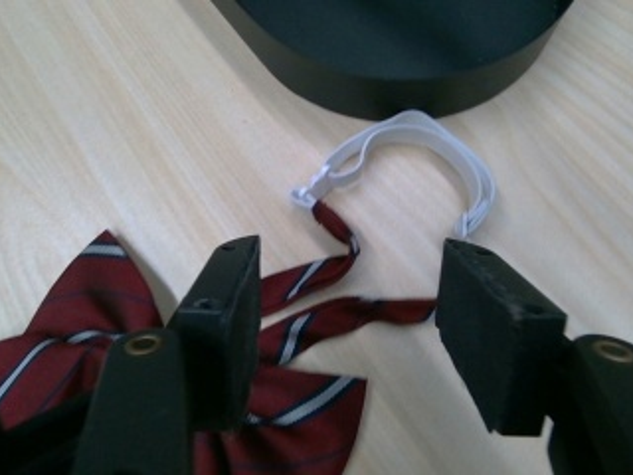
<question>In terms of distance from the camera, does pixel (224, 442) exceed pixel (402, 280)? Yes or no?</question>
<answer>No</answer>
<question>In terms of distance from the camera, does pixel (473, 48) exceed pixel (339, 434)? Yes or no?</question>
<answer>Yes</answer>
<question>In terms of distance from the camera, does pixel (26, 72) exceed pixel (453, 398)? Yes or no?</question>
<answer>Yes</answer>
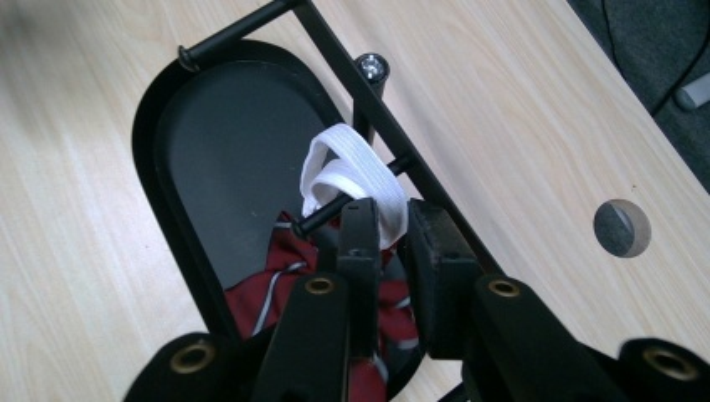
<question>In terms of distance from the camera, does pixel (267, 226) exceed pixel (600, 24)? Yes or no?</question>
<answer>No</answer>
